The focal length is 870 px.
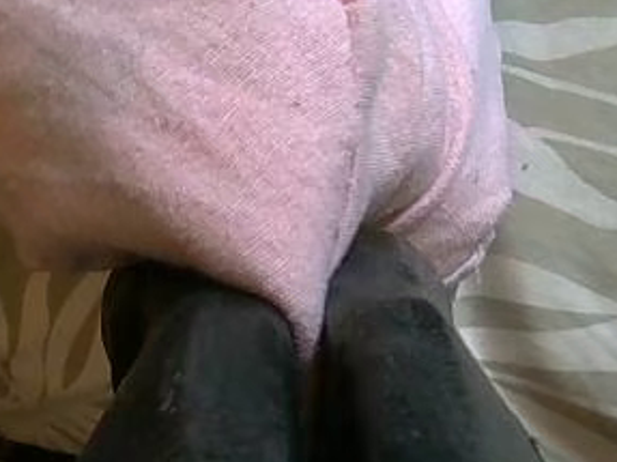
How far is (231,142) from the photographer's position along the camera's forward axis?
73mm

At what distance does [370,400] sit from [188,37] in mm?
36

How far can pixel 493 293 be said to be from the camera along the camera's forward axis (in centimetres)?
25.7

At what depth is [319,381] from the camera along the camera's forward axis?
6.7 cm

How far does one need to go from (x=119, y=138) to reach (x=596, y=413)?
0.23 metres

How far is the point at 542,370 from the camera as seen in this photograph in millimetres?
260

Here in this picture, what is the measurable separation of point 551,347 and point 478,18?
14.8 centimetres

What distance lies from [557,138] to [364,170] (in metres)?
0.20

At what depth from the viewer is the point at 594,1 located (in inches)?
10.78

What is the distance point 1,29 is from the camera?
0.08 meters

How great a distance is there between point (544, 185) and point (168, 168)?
0.21m

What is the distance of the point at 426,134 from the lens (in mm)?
98

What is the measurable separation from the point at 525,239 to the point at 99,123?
0.20 m

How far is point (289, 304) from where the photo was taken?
68 millimetres

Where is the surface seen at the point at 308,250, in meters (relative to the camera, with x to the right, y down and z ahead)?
(0.000, 0.002, 0.070)

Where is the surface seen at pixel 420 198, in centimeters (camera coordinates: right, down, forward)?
(1.3, -0.4, 10.2)

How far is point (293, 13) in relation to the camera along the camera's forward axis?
80 mm

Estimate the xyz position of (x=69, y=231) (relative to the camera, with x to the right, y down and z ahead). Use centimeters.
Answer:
(-2.2, 0.0, 7.7)
